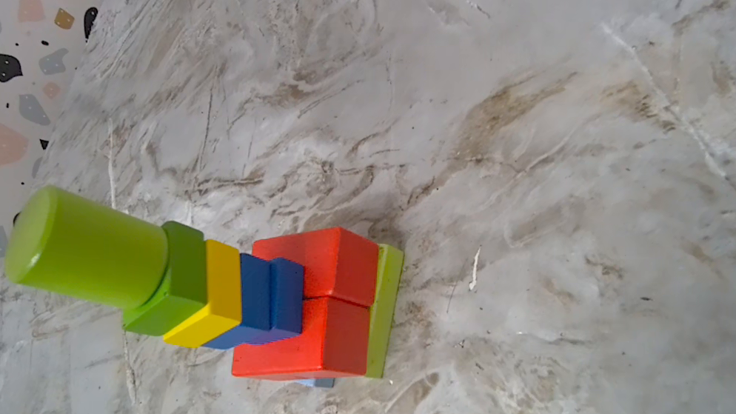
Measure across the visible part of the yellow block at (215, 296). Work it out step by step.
True size ≈ 4.0 cm
Endpoints: (194, 347), (236, 250)
Size in the image = sqrt((236 - 194)^2 + (347 - 250)^2) = 106 px
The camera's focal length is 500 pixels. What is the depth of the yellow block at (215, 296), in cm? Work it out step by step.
Depth = focal length * true size / size in the image = 500 * 4.0 / 106 = 18.9 cm
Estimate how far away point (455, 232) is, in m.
0.241
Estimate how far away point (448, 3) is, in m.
0.283
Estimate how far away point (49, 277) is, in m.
0.150
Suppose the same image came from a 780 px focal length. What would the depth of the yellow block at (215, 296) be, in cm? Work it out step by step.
Depth = focal length * true size / size in the image = 780 * 4.0 / 106 = 29.4 cm
